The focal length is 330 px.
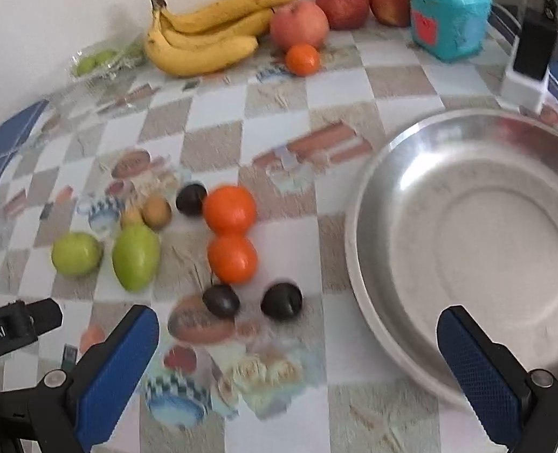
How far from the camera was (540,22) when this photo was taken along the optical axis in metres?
0.183

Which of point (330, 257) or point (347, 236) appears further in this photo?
point (330, 257)

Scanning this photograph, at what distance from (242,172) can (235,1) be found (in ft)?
0.867

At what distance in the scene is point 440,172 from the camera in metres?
0.237

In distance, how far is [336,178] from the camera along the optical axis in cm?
25.9

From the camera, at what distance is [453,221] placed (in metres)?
0.217

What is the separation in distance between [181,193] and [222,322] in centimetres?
11.1

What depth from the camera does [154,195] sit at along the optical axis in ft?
0.975

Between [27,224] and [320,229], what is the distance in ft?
1.205

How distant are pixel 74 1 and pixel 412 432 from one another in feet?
2.353

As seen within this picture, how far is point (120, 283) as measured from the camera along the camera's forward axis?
0.841 feet

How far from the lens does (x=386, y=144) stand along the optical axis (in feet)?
0.739

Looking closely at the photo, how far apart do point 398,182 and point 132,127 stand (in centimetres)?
31.1

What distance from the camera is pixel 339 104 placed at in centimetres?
30.2

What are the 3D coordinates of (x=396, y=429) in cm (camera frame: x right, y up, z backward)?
(6.7, -12.0, -15.9)

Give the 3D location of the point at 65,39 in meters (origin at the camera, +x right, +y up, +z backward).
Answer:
(-0.410, 0.346, -0.454)

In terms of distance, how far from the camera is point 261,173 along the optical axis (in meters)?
0.279

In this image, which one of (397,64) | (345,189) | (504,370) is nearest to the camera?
(504,370)

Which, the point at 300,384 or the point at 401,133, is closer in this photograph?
the point at 300,384

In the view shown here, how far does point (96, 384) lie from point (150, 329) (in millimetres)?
37

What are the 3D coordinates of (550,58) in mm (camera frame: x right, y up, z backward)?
(252, 156, -200)

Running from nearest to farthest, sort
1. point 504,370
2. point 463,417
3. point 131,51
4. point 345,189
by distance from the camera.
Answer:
1. point 504,370
2. point 463,417
3. point 345,189
4. point 131,51

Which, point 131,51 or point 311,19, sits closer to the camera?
point 311,19
